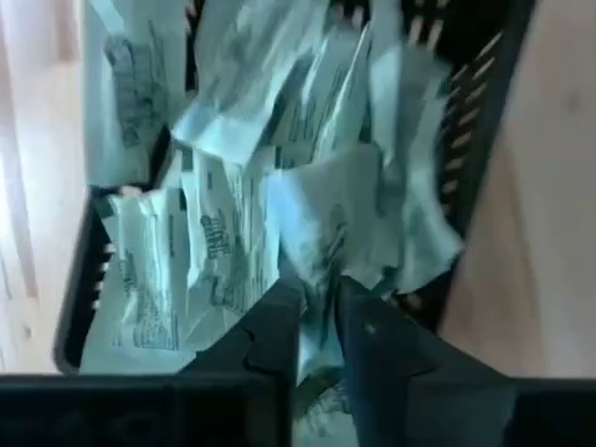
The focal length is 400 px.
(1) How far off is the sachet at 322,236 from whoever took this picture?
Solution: 4.1 inches
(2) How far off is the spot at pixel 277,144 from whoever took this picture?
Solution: 4.4 inches
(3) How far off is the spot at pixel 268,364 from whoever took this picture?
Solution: 2.4 inches
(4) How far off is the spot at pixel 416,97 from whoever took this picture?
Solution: 4.4 inches
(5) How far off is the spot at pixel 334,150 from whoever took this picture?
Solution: 4.3 inches
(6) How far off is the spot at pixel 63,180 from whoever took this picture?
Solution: 7.5 inches
